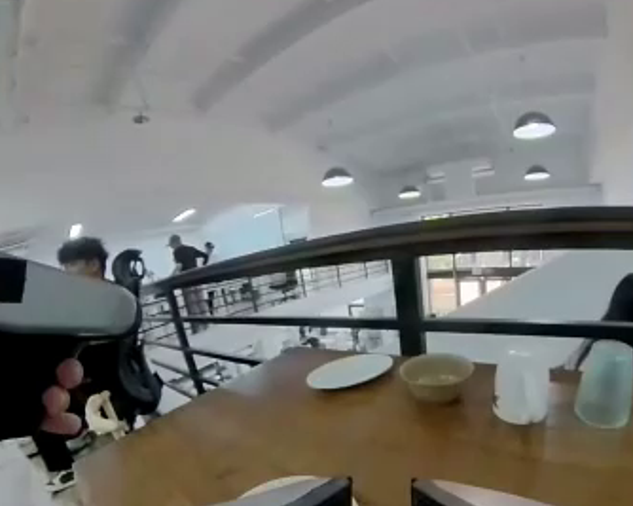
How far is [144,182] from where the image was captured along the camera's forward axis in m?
4.040

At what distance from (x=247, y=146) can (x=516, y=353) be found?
16.129ft

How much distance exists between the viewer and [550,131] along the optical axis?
2.649 m

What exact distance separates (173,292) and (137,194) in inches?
128.37

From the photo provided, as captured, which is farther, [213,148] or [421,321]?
[213,148]

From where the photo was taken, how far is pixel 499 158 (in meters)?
4.517

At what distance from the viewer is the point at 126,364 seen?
4.262ft

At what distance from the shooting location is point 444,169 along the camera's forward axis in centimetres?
522.1

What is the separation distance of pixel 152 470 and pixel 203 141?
4659 millimetres

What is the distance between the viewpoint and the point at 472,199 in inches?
200.06

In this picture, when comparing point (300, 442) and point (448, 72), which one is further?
point (448, 72)

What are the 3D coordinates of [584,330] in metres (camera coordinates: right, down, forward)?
(0.499, 0.116, 0.381)

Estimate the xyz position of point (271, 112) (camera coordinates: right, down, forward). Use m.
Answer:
(-0.678, -2.020, 4.274)

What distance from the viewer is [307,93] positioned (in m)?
3.955

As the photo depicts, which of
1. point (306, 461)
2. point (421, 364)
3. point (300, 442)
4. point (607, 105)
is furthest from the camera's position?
point (607, 105)

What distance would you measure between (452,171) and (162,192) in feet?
15.688

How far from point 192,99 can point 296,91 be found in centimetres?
134.6

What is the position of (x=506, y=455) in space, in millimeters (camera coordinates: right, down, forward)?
(202, 213, 212)

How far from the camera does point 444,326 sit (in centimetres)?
57.6

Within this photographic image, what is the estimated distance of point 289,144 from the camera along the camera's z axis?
498.4cm

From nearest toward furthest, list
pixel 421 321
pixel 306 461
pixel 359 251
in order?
pixel 306 461 < pixel 421 321 < pixel 359 251

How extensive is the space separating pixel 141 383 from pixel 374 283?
4.548 metres

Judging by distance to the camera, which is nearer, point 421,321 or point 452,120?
point 421,321
